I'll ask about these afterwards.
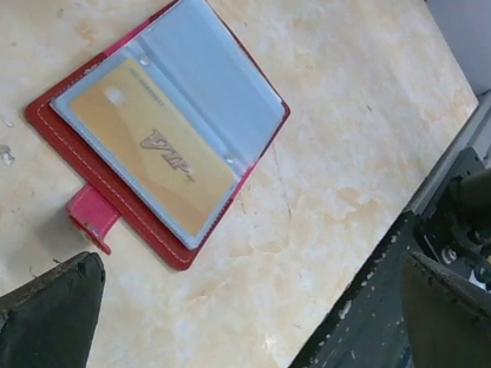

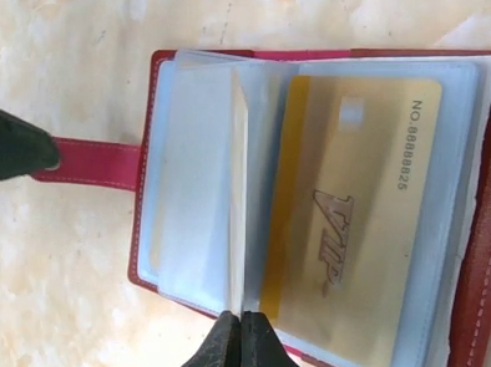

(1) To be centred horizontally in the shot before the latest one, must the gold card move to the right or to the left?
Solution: right
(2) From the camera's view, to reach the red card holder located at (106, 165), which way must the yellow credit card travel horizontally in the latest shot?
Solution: left
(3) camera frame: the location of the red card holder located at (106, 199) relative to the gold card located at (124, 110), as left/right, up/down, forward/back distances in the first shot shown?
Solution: 0.5cm left, 4.4cm down and 1.4cm back
